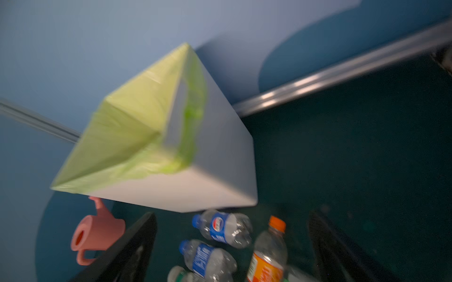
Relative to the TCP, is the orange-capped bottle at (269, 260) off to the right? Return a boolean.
True

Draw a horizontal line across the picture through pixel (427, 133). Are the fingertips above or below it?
Below

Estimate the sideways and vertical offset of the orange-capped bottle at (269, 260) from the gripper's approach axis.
80 millimeters right / 240 millimeters down

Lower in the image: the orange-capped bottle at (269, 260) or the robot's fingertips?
The orange-capped bottle at (269, 260)

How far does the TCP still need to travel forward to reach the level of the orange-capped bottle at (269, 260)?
96 millimeters

